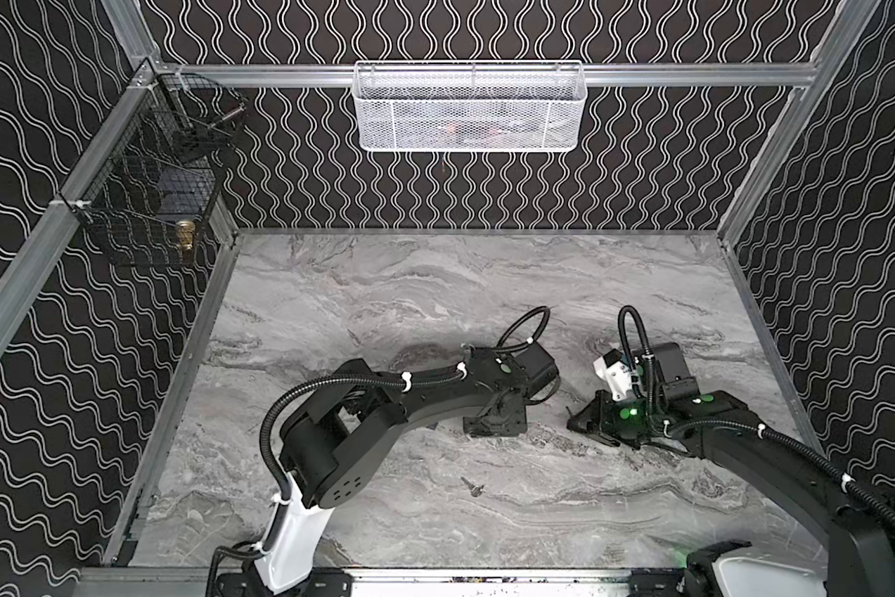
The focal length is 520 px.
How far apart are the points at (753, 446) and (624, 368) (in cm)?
27.2
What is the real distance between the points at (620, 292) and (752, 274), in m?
0.33
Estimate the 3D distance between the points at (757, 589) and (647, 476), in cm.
29.1
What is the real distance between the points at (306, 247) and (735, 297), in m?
0.94
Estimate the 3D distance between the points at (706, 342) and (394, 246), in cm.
68.6
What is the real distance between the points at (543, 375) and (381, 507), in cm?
34.3
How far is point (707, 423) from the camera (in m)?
0.61
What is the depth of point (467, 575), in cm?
78.8
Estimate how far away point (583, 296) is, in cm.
111.3
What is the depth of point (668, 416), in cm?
66.3
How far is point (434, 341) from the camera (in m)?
1.05
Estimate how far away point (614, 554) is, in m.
0.80
